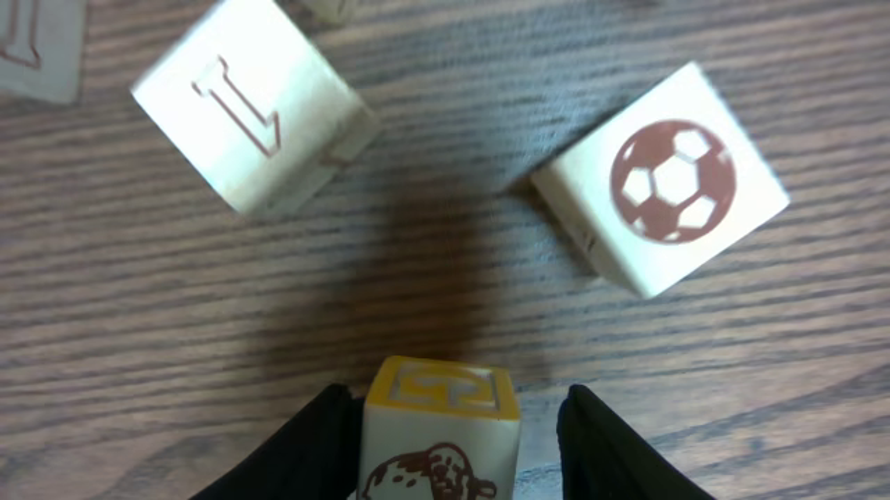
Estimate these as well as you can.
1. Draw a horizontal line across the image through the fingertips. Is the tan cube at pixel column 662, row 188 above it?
Yes.
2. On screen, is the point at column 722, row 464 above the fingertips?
No.
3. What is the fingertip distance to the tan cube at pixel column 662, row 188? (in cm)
Distance is 6.1 centimetres.
